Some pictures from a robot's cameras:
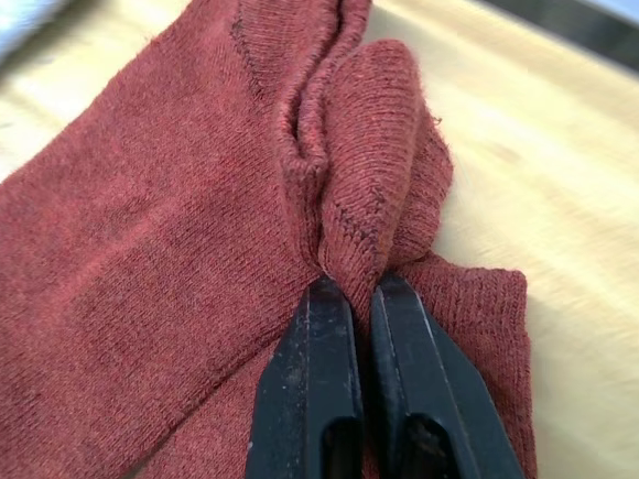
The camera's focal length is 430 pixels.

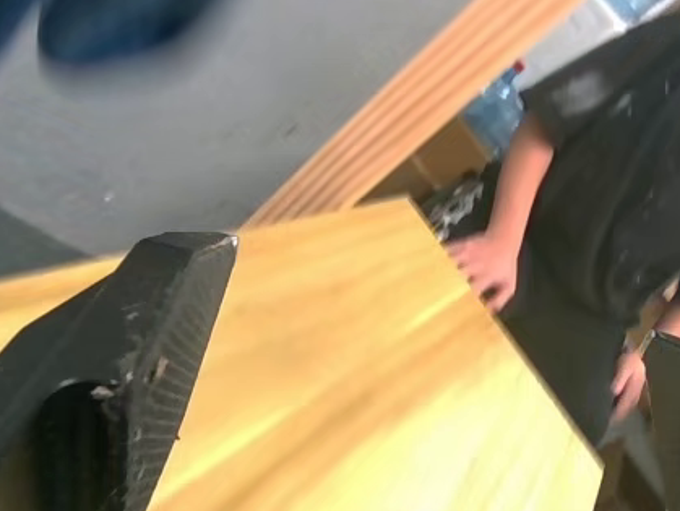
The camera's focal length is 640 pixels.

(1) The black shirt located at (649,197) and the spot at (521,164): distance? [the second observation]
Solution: approximately 191 mm
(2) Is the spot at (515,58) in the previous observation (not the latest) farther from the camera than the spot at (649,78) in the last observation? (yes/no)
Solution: no
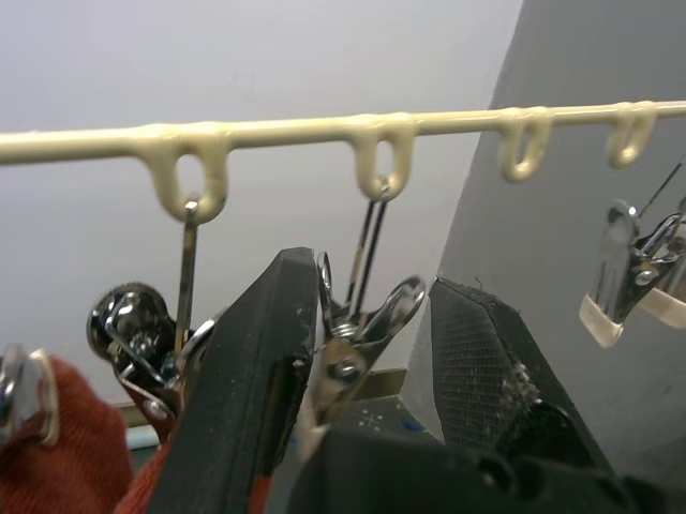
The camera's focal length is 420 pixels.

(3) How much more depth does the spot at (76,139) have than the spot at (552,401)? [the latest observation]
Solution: approximately 36 mm
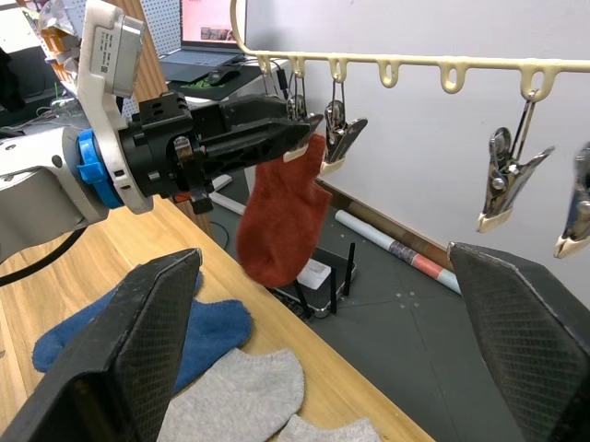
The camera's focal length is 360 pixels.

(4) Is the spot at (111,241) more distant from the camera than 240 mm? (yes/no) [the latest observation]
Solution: yes
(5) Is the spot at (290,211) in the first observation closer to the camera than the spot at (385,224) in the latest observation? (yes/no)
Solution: yes
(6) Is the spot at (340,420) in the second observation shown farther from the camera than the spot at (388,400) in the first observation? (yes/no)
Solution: yes
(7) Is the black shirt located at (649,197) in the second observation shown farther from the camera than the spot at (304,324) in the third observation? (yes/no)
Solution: yes
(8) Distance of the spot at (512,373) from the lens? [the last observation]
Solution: approximately 77 mm
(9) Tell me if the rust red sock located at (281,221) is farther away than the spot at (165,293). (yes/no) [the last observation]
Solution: yes
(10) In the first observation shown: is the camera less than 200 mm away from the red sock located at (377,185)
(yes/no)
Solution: yes
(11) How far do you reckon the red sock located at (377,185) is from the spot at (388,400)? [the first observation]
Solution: approximately 39 mm
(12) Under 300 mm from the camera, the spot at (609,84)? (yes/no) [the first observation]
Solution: yes
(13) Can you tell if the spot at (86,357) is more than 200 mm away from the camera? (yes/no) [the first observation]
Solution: no
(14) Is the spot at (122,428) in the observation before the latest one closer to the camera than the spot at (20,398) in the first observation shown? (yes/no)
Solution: no
